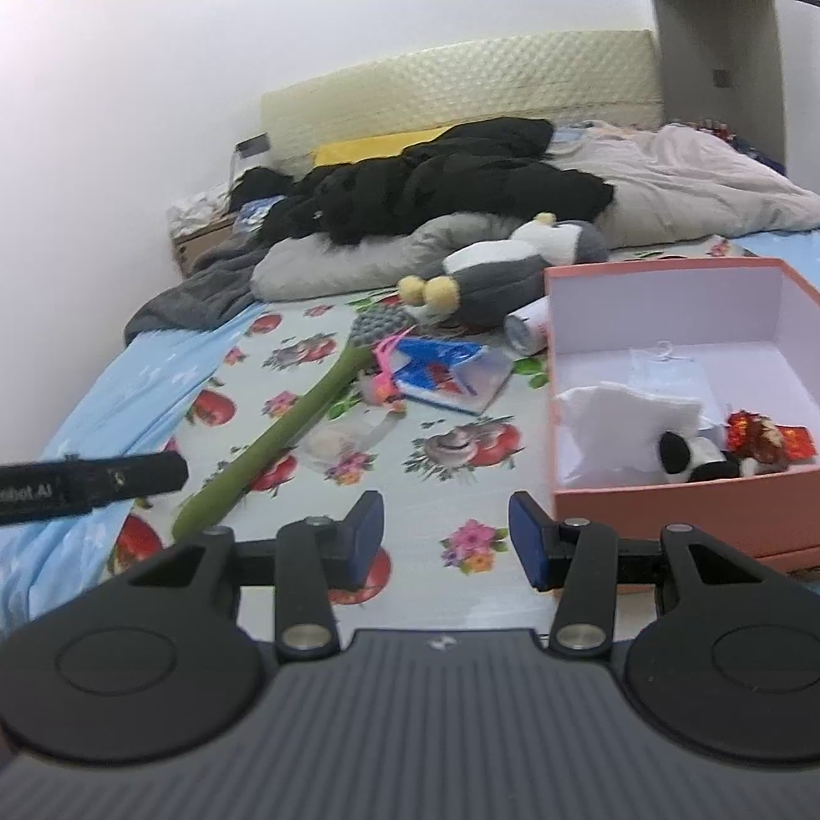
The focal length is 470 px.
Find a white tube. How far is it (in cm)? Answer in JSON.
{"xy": [527, 328], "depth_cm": 56.8}
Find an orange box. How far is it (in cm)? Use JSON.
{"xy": [722, 505], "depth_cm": 23.6}
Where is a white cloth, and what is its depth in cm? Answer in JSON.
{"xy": [621, 410], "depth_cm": 34.0}
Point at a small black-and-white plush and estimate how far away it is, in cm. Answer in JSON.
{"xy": [700, 461], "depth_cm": 32.9}
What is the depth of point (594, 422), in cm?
34.4
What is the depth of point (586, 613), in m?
0.068
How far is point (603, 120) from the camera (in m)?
1.743
